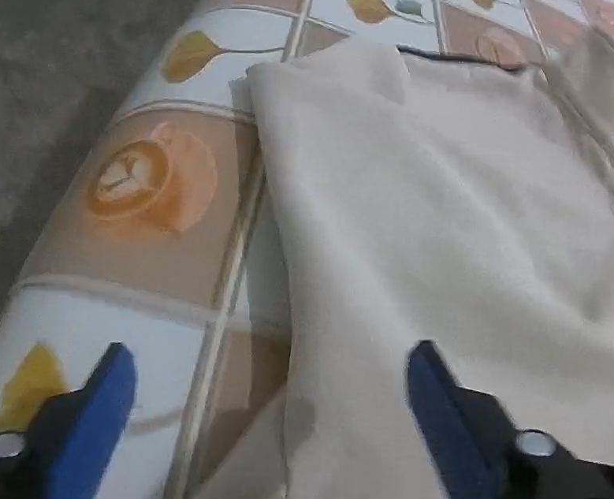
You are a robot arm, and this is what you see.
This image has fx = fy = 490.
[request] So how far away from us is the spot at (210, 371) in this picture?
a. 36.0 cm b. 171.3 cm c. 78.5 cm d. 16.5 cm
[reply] d. 16.5 cm
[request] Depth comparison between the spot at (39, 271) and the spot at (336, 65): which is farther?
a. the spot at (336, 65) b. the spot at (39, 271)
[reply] a. the spot at (336, 65)
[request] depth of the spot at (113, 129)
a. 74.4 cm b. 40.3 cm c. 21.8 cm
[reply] c. 21.8 cm
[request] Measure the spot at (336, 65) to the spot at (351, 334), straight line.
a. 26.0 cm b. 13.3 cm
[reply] b. 13.3 cm
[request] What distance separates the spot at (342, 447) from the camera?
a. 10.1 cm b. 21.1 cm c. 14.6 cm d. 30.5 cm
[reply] c. 14.6 cm
